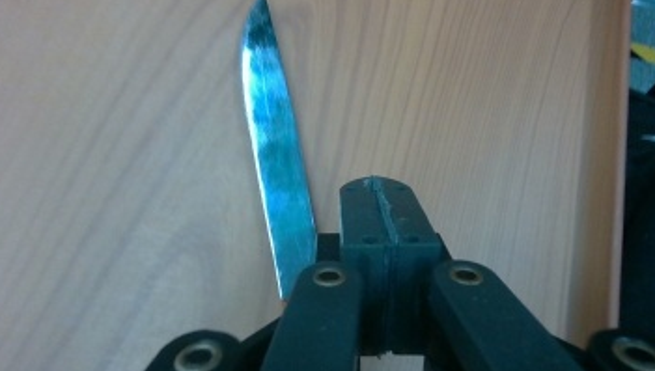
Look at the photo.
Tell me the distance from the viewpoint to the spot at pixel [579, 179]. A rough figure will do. Looking through the camera, the spot at pixel [579, 179] is about 14 cm away.
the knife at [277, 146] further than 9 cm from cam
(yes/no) Yes
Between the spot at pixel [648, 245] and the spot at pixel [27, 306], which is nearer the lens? Of the spot at pixel [27, 306] and the spot at pixel [648, 245], the lower depth value goes to the spot at pixel [27, 306].
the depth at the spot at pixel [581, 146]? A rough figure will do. The distance from the camera to the spot at pixel [581, 146] is 14 cm.
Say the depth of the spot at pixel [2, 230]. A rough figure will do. The range from the camera to the spot at pixel [2, 230] is 13 cm.
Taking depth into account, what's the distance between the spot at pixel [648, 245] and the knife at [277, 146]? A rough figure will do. The segment joining the spot at pixel [648, 245] and the knife at [277, 146] has a length of 18 cm.
